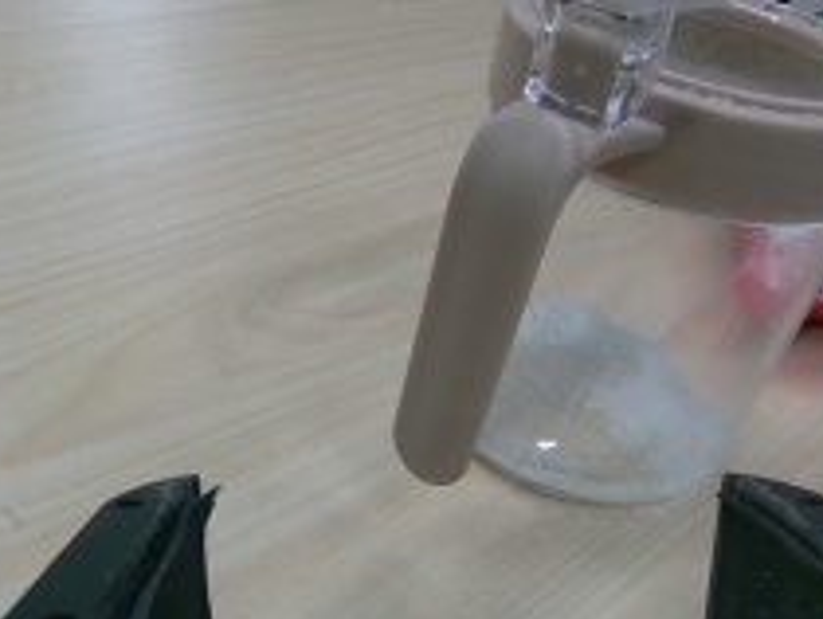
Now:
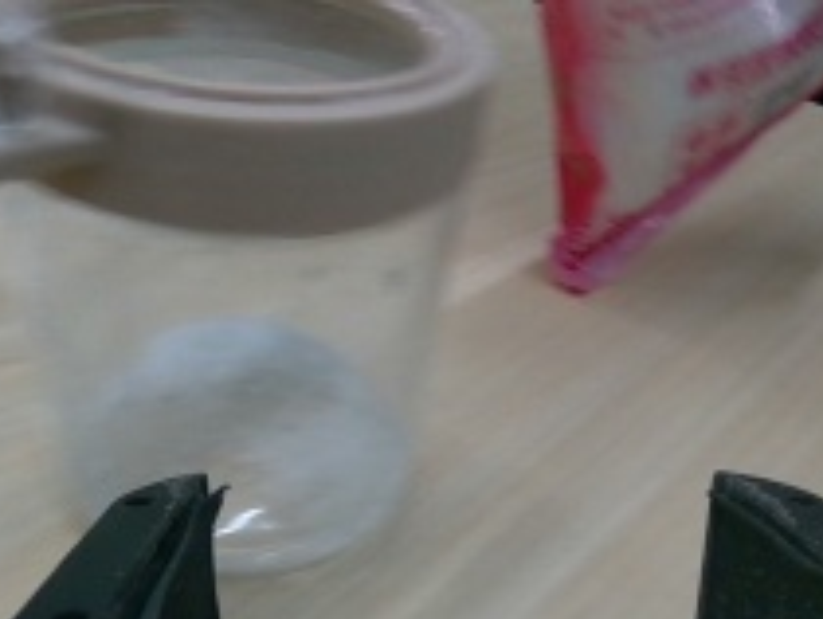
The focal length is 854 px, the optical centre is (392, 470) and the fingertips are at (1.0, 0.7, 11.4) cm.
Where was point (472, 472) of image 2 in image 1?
[773, 439]
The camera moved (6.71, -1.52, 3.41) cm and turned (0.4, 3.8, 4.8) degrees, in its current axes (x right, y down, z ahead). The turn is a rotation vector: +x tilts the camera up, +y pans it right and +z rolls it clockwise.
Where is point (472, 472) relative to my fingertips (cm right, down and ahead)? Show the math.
Same point in image 1: (773, 439)
Lens distortion: small
Corrected for the turn = (773, 439) rotated by (-0.4, -3.8, -4.8) degrees = (703, 417)
Disparity in x = 703 - 472 = 231 px
Pixels from centre = 703 - 392 = 311 px
Depth = (focal length × move right - pixels from centre × move ahead) / disparity = (854 × 6.71 - 311 × 3.41) / 231 = (5730.34 - 1060.51) / 231 = 4669.83 / 231 = 20.2 cm
Right of the camera = (x - centre x) × depth / focal length = (472 - 392) × 20.2 / 854 = 1.9 cm
Down from the camera = (y - centre y) × depth / focal length = (472 - 470) × 20.2 / 854 = 0.0 cm
Offset = (right, down, depth) - fingertips = (1.9, 0.0, 20.2) - (1.0, 0.7, 11.4) = (0.9, -0.7, 8.8) cm
Between the fingers? no
